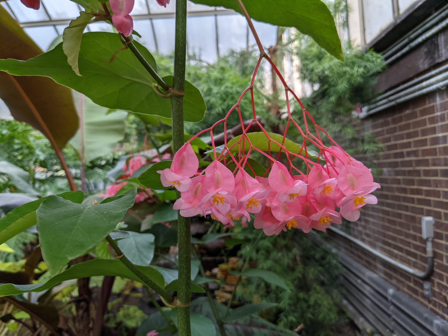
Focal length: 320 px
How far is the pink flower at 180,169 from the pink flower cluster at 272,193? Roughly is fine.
The pink flower cluster at 272,193 lies at a distance from the pink flower at 180,169 of about 9 cm.
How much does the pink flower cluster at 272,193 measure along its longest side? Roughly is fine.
Tip to tip, the pink flower cluster at 272,193 measures about 19 cm.
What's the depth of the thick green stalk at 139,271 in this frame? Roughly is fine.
The camera sees the thick green stalk at 139,271 at a depth of 29 cm.
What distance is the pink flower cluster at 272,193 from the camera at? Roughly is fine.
The pink flower cluster at 272,193 sits 29 cm from the camera.
